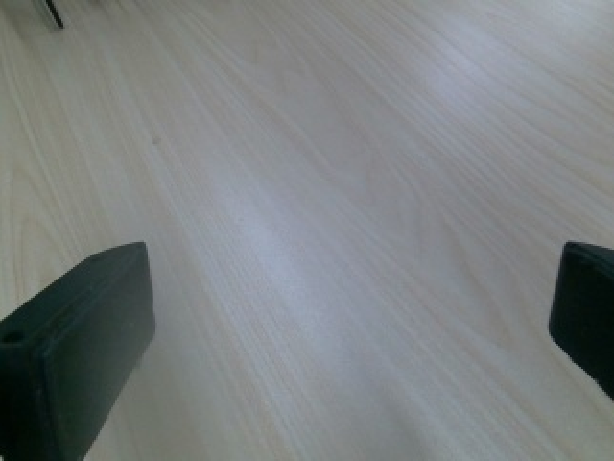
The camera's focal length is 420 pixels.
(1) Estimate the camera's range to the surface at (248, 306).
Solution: I'd say 19 centimetres.
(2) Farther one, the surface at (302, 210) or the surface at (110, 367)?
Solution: The surface at (302, 210) lies farther out.
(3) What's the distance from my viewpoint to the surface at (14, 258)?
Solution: 21 centimetres, roughly.
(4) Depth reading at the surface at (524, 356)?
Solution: It's 18 centimetres away.
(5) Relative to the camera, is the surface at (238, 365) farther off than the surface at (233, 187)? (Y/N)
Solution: N
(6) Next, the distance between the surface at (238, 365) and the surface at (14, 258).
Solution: Roughly 13 centimetres.
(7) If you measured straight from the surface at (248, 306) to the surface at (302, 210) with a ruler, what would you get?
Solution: 6 centimetres
